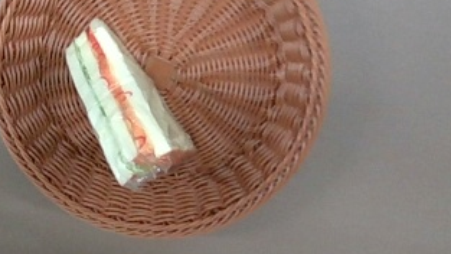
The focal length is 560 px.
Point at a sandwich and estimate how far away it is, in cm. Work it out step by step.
Position in the image: (128, 103)
Edges: (90, 122), (151, 80)
Span in the image = sqrt((151 - 90)^2 + (122 - 80)^2) = 74 px
Physical span: about 6.2 cm
Depth = focal length * physical span / span in the image = 560 * 6.2 / 74 = 46.9 cm
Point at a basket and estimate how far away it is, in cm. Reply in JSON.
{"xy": [241, 3], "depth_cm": 49.9}
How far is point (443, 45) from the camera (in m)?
0.516
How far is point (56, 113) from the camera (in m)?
0.535
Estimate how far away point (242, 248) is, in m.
0.577
